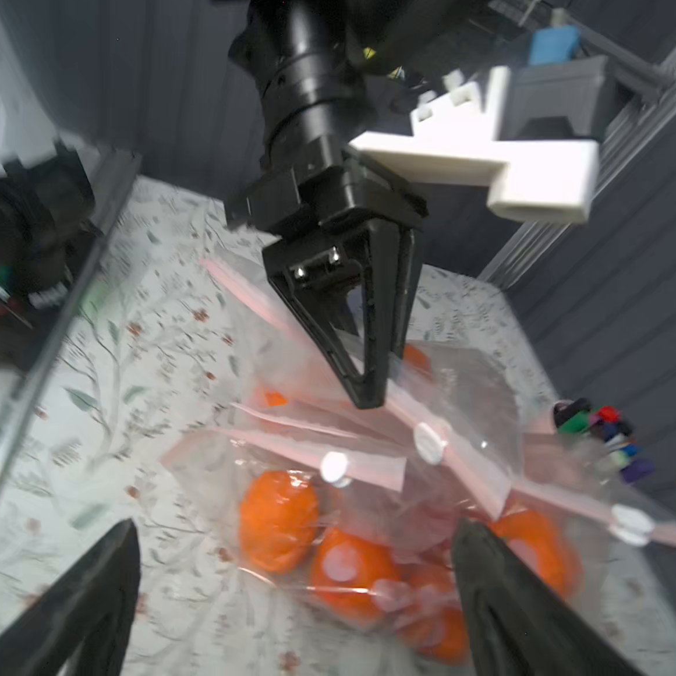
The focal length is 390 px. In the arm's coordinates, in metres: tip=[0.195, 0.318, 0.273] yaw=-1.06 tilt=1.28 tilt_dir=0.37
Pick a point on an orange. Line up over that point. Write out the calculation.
Orange: pixel (279, 509)
Spot straight below the gripper: (143, 669)
Gap right in the image ≈ 0.072 m
Gap up in the image ≈ 0.092 m
Image right, in the arm's axes = (cos(yaw), sin(yaw)) = (cos(-1.06), sin(-1.06)) = (0.489, -0.872)
Image up, in the arm's axes = (-sin(yaw), cos(yaw)) = (0.872, 0.489)
Move = gap right × image right + gap up × image up = 0.072 × (0.489, -0.872) + 0.092 × (0.872, 0.489) = (0.115, -0.018) m
Goal = tip + move = (0.195, 0.318) + (0.115, -0.018) = (0.310, 0.300) m
Length of the move = √(0.115² + (-0.018)²) = 0.116 m
Lined up already (within 0.02 m)? 0.116 ≥ 0.02, so no
